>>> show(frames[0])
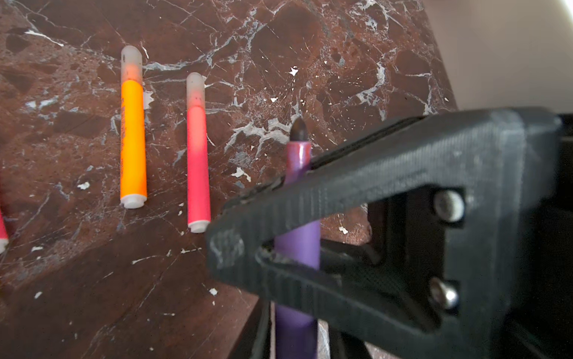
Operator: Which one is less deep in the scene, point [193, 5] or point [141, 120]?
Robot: Point [141, 120].
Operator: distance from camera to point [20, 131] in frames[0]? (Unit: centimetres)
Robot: Approximately 18.6 cm.
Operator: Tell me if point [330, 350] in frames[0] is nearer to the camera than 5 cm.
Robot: No.
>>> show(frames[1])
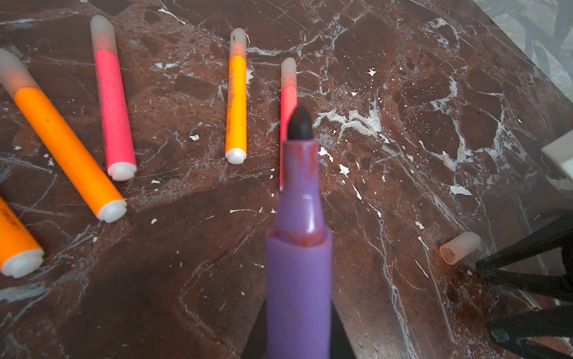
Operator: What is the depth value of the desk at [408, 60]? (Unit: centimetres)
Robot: Approximately 32.6 cm.
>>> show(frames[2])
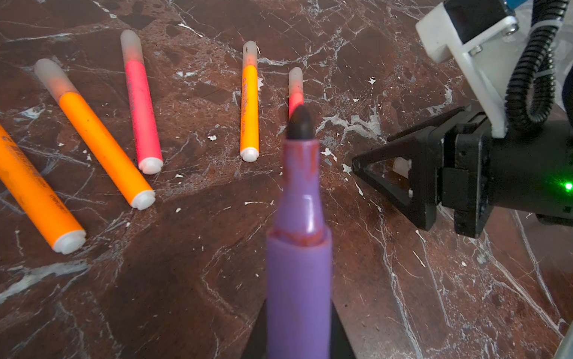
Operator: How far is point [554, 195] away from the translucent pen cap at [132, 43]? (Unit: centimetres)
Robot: Approximately 32.6 cm.
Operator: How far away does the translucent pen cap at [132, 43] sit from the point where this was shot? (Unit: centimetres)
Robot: Approximately 22.4 cm.
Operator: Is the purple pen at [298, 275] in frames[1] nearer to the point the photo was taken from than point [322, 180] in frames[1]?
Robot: Yes.
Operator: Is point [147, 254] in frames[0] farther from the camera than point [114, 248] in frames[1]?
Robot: Yes.
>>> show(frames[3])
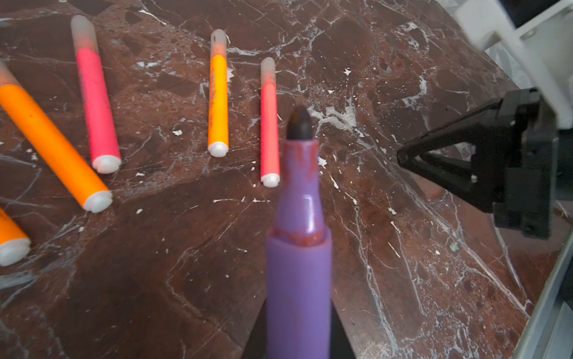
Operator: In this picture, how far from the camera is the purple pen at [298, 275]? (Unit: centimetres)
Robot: Approximately 5.3 cm.
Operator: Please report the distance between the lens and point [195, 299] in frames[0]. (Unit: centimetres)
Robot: Approximately 18.0 cm.
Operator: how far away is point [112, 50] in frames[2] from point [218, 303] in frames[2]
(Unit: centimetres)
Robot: Approximately 22.5 cm.
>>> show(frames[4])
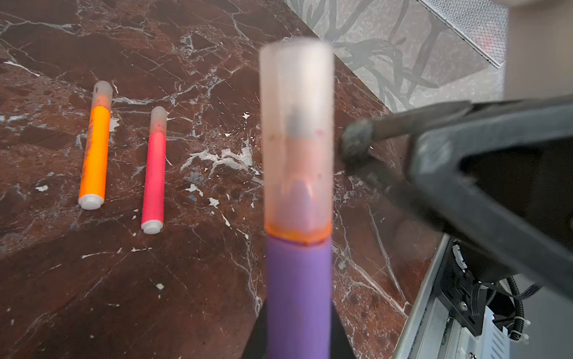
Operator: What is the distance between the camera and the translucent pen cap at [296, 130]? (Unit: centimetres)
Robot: Approximately 4.6 cm.
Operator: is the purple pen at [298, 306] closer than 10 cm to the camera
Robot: Yes.
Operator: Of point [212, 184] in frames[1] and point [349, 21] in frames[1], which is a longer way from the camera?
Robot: Point [349, 21] in frames[1].
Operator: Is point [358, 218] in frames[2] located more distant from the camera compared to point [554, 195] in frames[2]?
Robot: Yes.
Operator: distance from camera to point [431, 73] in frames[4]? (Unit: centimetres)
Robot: Approximately 58.9 cm.
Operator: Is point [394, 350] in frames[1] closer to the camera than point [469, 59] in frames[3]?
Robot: Yes.
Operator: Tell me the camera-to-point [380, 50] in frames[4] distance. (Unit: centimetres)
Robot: Approximately 64.9 cm.
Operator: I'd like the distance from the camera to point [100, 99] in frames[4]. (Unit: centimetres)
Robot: Approximately 25.3 cm.
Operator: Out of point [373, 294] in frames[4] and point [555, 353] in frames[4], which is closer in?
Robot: Point [373, 294] in frames[4].
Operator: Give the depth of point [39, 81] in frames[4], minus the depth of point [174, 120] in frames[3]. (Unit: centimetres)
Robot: 3.9 cm.
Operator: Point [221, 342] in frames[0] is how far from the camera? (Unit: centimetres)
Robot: Approximately 17.5 cm.
